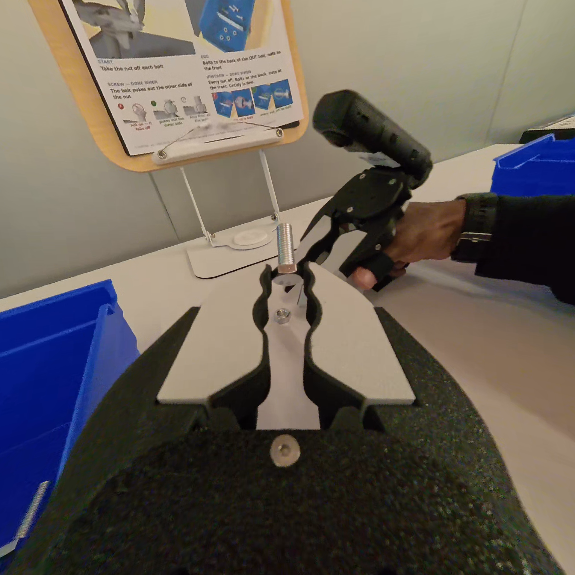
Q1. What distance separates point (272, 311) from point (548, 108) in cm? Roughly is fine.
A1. 144 cm

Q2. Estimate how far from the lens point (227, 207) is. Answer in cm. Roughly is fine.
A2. 52 cm

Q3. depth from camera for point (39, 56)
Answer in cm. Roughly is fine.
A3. 31 cm

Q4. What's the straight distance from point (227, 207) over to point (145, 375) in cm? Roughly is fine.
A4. 50 cm

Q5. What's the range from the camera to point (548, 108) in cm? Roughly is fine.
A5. 95 cm

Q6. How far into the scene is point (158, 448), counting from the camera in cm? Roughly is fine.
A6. 5 cm

